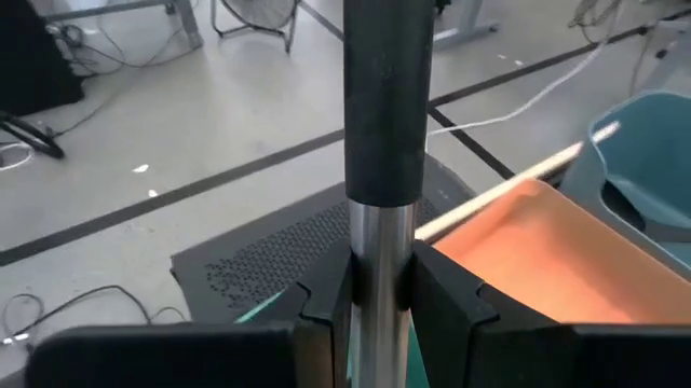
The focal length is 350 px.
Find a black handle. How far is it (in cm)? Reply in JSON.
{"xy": [390, 25], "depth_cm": 7.2}
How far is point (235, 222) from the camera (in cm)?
139.9
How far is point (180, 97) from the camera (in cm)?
189.4
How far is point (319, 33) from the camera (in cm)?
245.8
